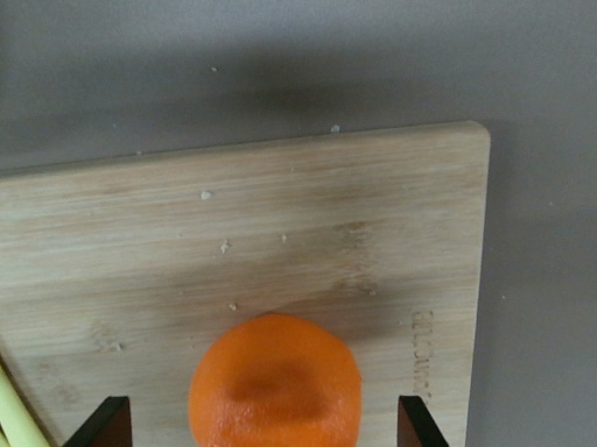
The orange — depth? I need it in centimetres.
=> 16.8 cm
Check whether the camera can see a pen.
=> No
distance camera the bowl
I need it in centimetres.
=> I can't tell, because I don't see any bowl.
